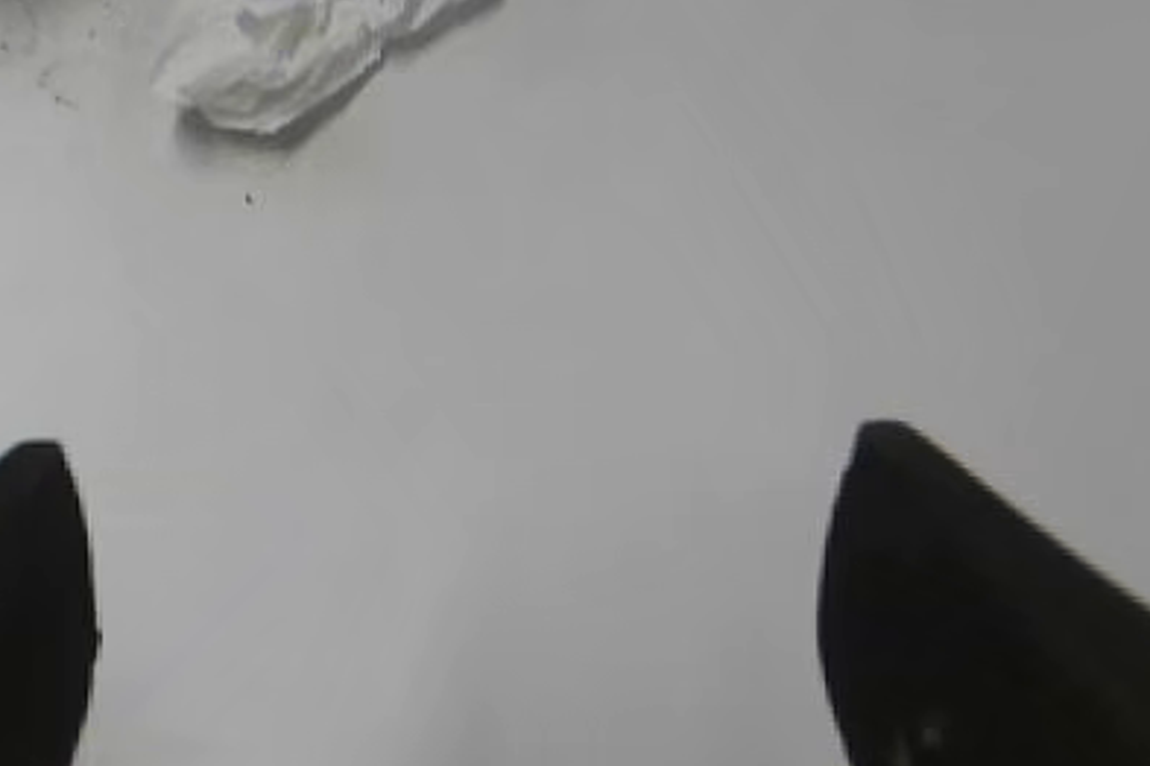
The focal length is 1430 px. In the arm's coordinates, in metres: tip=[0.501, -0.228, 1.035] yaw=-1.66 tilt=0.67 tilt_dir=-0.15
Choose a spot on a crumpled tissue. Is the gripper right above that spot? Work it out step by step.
Crumpled tissue: pixel (329, 10)
Spot straight below the gripper: (404, 590)
Error right in the image ≈ -0.022 m
Error up in the image ≈ 0.152 m
Image right, in the arm's axes = (cos(yaw), sin(yaw)) = (cos(-1.66), sin(-1.66)) = (-0.089, -0.996)
Image up, in the arm's axes = (-sin(yaw), cos(yaw)) = (0.996, -0.089)
Move = error right * image right + error up * image up = -0.022 * (-0.089, -0.996) + 0.152 * (0.996, -0.089) = (0.153, 0.008) m
New position = tip + move = (0.501, -0.228) + (0.153, 0.008) = (0.654, -0.220) m
Distance to move = sqrt(0.153^2 + 0.008^2) = 0.153 m
Lined up (within 0.02 m)? 0.153 >= 0.02, so no
